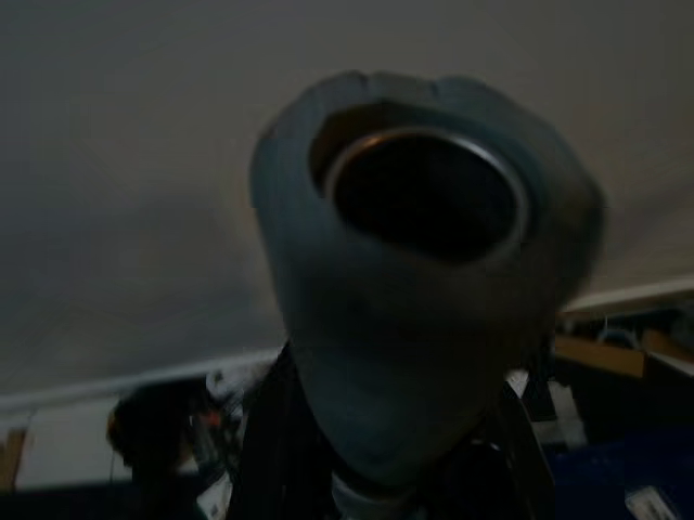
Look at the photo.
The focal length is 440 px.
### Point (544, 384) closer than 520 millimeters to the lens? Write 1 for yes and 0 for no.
0

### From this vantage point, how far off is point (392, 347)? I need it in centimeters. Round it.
5 centimeters

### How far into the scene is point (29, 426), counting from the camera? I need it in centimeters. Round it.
80 centimeters

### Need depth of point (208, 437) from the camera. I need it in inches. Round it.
29 inches

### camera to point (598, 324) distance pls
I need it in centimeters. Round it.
72 centimeters

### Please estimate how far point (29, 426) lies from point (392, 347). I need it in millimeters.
992 millimeters

